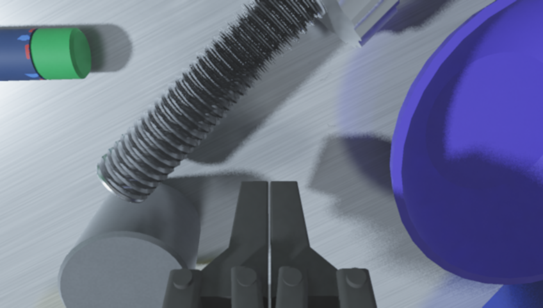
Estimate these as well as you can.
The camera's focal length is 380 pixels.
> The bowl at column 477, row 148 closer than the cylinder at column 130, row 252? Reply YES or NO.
NO.
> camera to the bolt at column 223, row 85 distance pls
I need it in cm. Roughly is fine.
11 cm.
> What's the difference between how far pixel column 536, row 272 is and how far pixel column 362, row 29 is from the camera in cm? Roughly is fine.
4 cm.
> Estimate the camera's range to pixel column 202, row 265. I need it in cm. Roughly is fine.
17 cm.
